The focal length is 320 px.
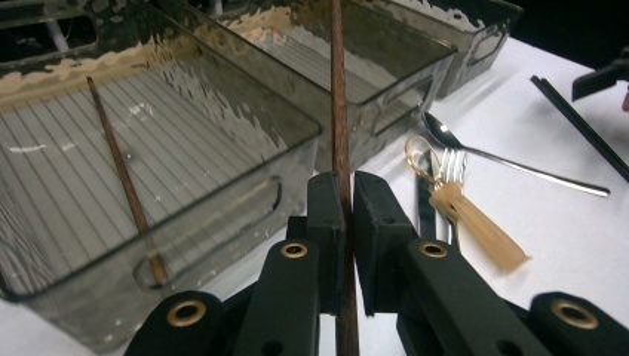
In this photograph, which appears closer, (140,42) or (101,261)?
(101,261)

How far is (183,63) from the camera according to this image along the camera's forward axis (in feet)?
0.91

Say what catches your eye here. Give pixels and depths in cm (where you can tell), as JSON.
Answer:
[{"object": "brown chopstick", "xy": [340, 126]}, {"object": "pale plastic utensil", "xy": [475, 226], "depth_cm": 23.7}]

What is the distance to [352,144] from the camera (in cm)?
23.7

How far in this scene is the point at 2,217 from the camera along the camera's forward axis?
0.18 metres

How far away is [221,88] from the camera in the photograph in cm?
25.0

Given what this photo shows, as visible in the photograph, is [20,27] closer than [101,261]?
No

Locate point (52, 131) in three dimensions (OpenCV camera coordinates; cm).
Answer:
(-21.5, -3.8, 26.2)

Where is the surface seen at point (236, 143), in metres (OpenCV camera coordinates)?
(-0.067, -0.030, 0.277)

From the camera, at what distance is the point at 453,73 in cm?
34.4

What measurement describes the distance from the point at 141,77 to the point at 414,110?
0.27 metres

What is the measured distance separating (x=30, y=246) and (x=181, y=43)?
7.03 inches

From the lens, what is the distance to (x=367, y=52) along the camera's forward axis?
35.8 centimetres

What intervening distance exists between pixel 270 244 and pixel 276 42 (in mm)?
294

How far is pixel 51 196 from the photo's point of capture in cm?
22.1

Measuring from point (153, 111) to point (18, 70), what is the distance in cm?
11.1

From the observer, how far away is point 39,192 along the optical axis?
0.22 meters

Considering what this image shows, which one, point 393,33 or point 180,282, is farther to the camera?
point 393,33
